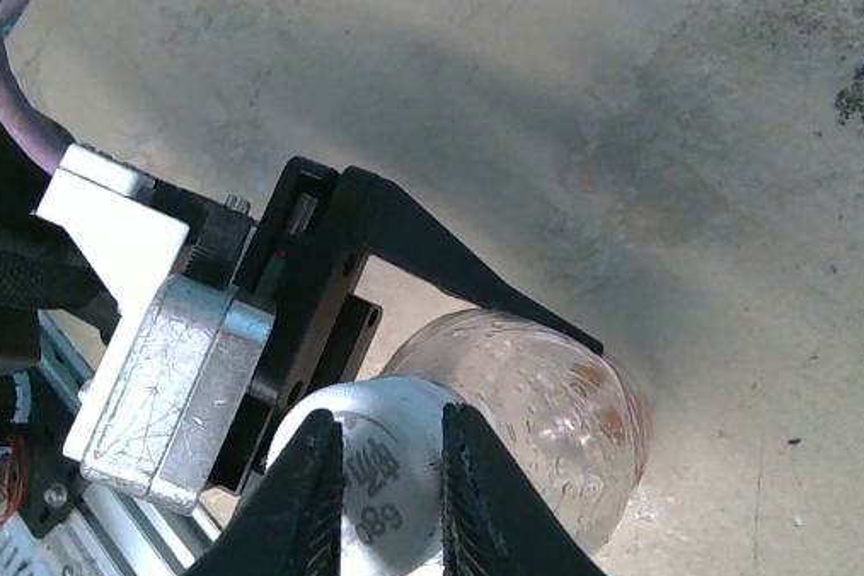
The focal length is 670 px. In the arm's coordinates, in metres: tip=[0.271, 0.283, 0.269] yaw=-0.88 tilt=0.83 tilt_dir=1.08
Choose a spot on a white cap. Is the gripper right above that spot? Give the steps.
White cap: pixel (380, 491)
Going straight down, the gripper lands at: (412, 438)
Offset right in the image: about -0.005 m
Offset up in the image: about -0.008 m
Image right, in the arm's axes = (cos(yaw), sin(yaw)) = (cos(-0.88), sin(-0.88)) = (0.637, -0.771)
Image up, in the arm's axes = (-sin(yaw), cos(yaw)) = (0.771, 0.637)
Move = offset right * image right + offset up * image up = -0.005 * (0.637, -0.771) + (-0.008) * (0.771, 0.637) = (-0.009, -0.001) m
Goal = tip + move = (0.271, 0.283) + (-0.009, -0.001) = (0.262, 0.282) m
Length of the move = sqrt((-0.009)^2 + (-0.001)^2) = 0.009 m
Lined up (within 0.02 m)? 0.009 < 0.02, so yes
